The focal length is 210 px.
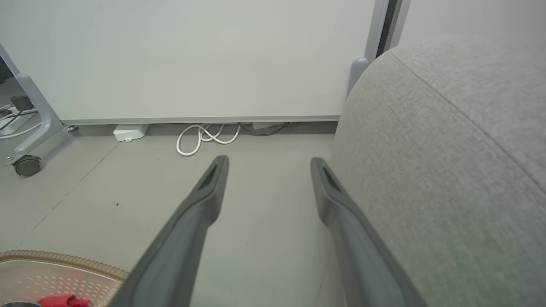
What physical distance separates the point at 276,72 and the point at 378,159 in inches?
16.98

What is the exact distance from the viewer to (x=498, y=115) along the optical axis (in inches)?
4.24

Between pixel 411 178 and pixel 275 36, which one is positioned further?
pixel 275 36

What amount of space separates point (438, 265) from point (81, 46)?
2.584ft

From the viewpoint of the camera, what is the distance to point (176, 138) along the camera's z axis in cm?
69.9

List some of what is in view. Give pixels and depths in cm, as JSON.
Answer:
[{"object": "seat", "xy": [447, 170], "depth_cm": 11.2}]

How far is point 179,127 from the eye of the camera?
75.1 centimetres

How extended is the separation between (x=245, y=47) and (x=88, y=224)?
55.1cm

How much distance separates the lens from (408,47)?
0.752 feet

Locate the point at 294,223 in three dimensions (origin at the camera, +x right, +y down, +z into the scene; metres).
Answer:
(0.052, 0.151, 0.447)

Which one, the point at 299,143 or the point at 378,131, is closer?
the point at 378,131

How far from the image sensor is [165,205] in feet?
1.620

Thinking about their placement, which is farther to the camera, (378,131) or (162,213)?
(162,213)

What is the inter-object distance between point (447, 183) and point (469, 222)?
23 mm

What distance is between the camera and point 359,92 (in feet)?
0.836

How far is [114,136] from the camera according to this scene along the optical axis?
2.392 feet

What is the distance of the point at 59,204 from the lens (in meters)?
0.505

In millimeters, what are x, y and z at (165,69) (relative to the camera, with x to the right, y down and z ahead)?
(-282, -224, 551)
